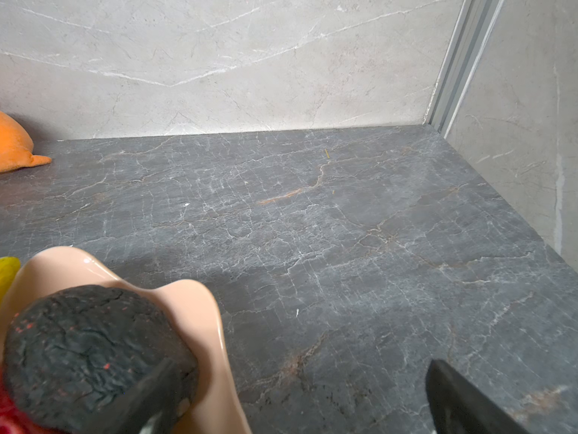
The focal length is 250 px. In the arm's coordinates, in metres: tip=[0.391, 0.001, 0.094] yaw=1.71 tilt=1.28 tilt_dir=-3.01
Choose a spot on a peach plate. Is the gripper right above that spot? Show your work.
Peach plate: pixel (66, 273)
Spot straight below the gripper: (306, 424)
Offset right in the image: about -0.144 m
Offset up in the image: about 0.055 m
Image right, in the arm's axes = (cos(yaw), sin(yaw)) = (cos(1.71), sin(1.71)) = (-0.139, 0.990)
Image up, in the arm's axes = (-sin(yaw), cos(yaw)) = (-0.990, -0.139)
Move = offset right * image right + offset up * image up = -0.144 * (-0.139, 0.990) + 0.055 * (-0.990, -0.139) = (-0.034, -0.150) m
New position = tip + move = (0.391, 0.001) + (-0.034, -0.150) = (0.357, -0.149) m
Distance to move = sqrt((-0.034)^2 + (-0.150)^2) = 0.154 m
Lined up (within 0.02 m)? 0.154 >= 0.02, so no
